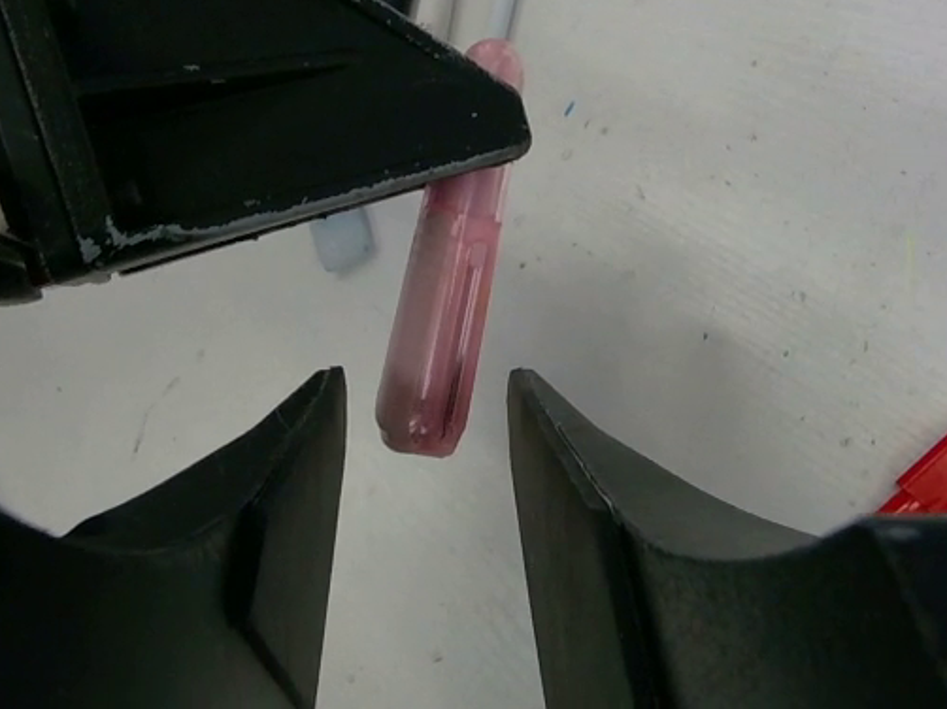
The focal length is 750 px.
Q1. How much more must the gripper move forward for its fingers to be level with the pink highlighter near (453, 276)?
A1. around 9mm

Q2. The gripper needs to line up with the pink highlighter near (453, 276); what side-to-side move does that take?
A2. 6mm right

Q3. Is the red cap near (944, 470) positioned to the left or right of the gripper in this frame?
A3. right

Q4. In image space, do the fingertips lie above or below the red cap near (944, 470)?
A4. above

